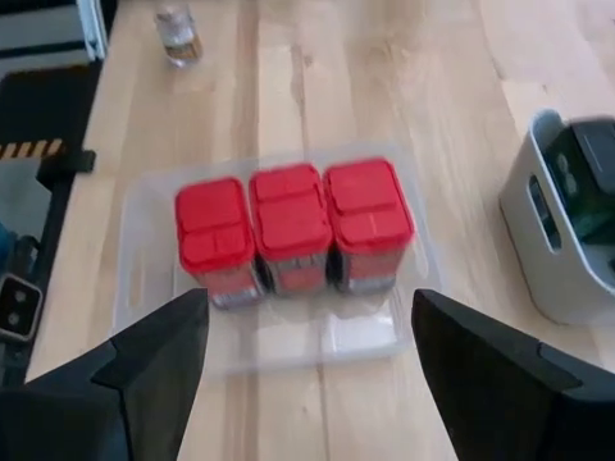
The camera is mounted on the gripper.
(1) If the picture were mirrored horizontally, on which side of the red lid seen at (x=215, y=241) would the red-lidded spice block seen at (x=373, y=224) show up, right or left?
Solution: Left.
(2) Sweeping across the picture rightward, which of the red lid or the red-lidded spice block seen at (x=373, y=224) gets touched last?
Solution: The red-lidded spice block.
